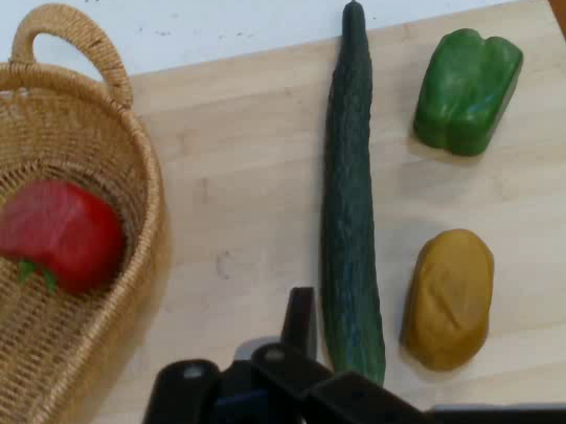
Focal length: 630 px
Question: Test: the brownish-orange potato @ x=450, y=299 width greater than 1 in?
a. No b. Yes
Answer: b

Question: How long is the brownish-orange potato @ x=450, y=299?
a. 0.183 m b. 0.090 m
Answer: b

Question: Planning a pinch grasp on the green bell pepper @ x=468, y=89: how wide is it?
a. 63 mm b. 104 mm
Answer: a

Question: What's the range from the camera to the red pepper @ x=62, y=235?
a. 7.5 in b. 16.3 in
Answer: b

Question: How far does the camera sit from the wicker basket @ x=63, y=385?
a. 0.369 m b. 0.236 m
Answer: a

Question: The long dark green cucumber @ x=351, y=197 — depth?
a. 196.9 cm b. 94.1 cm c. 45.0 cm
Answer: c

